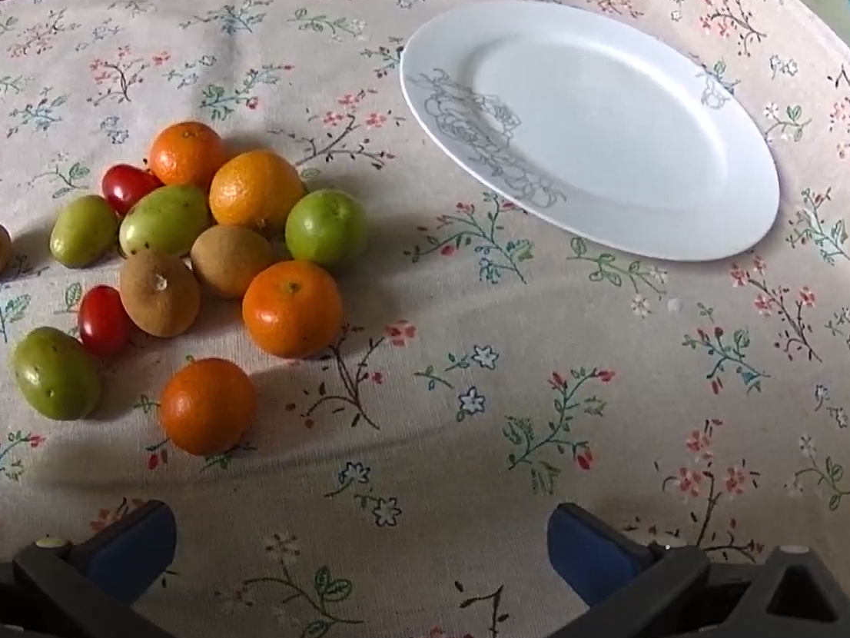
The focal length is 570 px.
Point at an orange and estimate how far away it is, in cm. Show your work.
Position in the image: (293, 305)
Edges: (246, 328), (339, 292)
Apparent size = √((339 − 246)² + (328 − 292)²) = 100 px
Real size ≈ 3.2 cm
Distance from the camera = focal length × real size / apparent size = 570 × 3.2 / 100 = 18.2 cm
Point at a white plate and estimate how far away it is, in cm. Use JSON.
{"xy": [562, 107], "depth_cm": 25.3}
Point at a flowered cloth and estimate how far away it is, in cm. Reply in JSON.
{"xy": [789, 392], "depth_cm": 19.2}
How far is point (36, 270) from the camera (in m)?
0.212
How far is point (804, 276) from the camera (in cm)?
22.0
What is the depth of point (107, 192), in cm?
21.2
